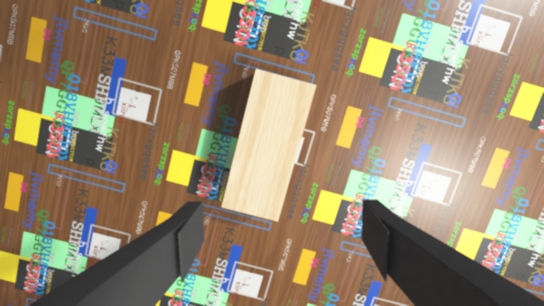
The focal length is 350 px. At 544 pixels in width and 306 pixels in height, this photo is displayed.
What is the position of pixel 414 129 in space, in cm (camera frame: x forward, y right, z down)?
(34.8, 14.2, -2.3)

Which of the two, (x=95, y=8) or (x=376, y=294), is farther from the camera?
(x=376, y=294)

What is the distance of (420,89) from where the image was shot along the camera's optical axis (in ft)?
1.120

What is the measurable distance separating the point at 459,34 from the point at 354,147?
14.5cm

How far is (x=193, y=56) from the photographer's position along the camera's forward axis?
0.336 metres

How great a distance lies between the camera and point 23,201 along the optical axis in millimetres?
363

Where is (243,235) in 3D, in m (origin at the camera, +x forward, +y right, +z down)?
(0.369, -0.030, 0.087)

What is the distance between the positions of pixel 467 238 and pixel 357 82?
0.204 meters

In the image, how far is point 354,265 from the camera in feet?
1.232

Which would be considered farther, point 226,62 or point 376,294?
point 376,294

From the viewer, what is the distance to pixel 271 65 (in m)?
0.338

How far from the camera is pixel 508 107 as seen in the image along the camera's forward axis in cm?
34.4

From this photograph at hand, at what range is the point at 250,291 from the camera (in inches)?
15.01

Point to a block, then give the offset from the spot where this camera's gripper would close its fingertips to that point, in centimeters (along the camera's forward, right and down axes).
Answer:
(268, 144), offset (14.6, -0.8, -3.7)

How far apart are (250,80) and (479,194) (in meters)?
0.262

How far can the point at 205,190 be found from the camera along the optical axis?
0.361 meters

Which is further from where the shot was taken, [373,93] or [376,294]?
[376,294]

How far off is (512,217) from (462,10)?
0.216 metres
